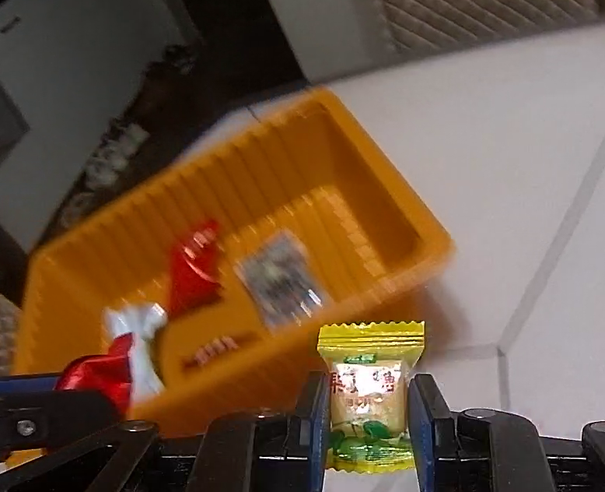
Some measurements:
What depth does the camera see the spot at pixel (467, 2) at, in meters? 1.028 meters
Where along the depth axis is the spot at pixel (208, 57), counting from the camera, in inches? 118.8 inches
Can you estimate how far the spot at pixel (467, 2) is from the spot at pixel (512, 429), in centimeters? 110.3 centimeters
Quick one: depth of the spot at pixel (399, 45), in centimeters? 112.3 centimeters
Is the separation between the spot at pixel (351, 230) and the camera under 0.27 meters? No
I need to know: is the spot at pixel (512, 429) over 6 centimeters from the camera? Yes
